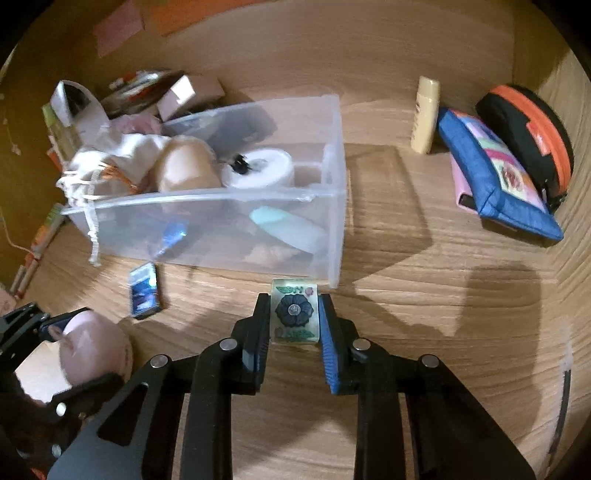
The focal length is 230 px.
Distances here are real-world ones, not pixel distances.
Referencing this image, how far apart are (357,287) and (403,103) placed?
0.264m

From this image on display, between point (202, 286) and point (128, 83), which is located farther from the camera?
point (128, 83)

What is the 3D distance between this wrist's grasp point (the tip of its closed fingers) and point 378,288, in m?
0.059

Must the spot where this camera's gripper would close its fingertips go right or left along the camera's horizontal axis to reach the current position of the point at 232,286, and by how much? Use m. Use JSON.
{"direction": "left", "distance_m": 0.044}

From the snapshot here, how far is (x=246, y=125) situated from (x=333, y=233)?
18.6 cm

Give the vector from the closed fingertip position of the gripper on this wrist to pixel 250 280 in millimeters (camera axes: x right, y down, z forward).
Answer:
(-30, -12, 30)

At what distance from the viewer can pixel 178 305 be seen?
150 mm

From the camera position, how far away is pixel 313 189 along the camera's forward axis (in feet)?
0.302

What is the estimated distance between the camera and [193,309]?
0.484 ft

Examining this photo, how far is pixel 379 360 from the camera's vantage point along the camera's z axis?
0.068 metres

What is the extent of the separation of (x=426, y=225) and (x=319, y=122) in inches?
5.70

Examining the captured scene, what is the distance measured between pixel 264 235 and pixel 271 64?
0.890 feet

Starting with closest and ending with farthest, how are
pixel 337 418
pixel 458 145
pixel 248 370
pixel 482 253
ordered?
pixel 248 370, pixel 337 418, pixel 482 253, pixel 458 145

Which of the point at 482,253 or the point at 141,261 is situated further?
the point at 141,261

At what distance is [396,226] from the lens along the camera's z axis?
0.576 ft

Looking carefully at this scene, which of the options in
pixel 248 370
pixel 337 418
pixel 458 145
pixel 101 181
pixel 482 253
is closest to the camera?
pixel 248 370

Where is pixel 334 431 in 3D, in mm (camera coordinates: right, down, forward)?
(23, 99, 90)

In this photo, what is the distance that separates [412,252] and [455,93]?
25.1cm

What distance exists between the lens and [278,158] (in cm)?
19.3

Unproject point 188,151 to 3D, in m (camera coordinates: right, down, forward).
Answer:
(-0.091, -0.083, 0.174)

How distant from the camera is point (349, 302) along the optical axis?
140 mm

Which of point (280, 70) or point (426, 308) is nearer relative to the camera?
point (426, 308)

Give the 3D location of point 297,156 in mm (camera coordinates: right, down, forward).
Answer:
(7, -102, 247)

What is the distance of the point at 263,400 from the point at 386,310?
92 millimetres

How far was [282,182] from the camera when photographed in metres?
0.178

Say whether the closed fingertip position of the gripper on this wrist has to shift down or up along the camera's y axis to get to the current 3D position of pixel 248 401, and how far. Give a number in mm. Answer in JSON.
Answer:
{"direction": "down", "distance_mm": 51}

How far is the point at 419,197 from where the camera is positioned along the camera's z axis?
0.644ft
